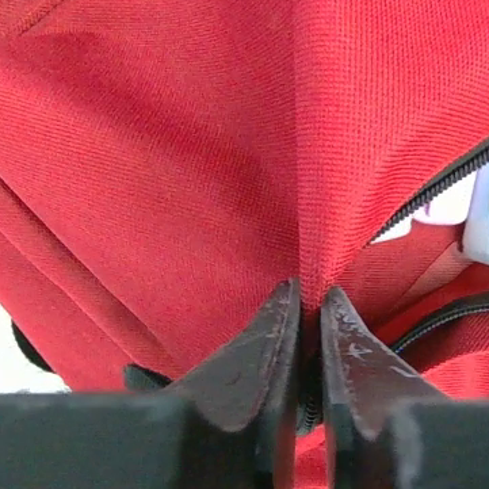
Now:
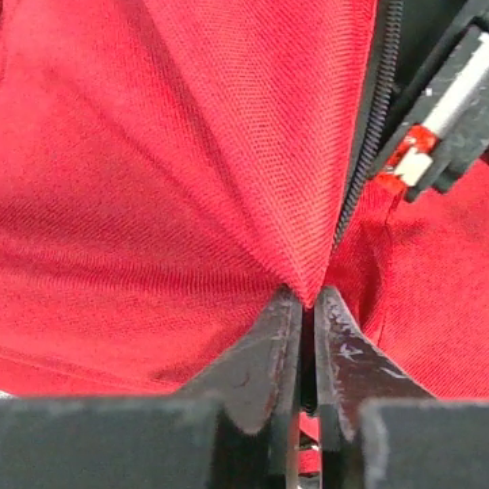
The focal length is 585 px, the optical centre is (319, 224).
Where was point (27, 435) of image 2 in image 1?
on the gripper
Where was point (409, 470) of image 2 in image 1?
on the gripper
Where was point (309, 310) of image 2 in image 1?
on the gripper
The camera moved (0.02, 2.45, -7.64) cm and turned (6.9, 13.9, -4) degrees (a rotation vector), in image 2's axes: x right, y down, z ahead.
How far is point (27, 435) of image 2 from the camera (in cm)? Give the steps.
In image 1: it moves with the camera, so can't triangulate
Depth by eye ≈ 3.3 cm
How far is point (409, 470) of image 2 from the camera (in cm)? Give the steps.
In image 1: it moves with the camera, so can't triangulate
Depth by eye ≈ 3.2 cm
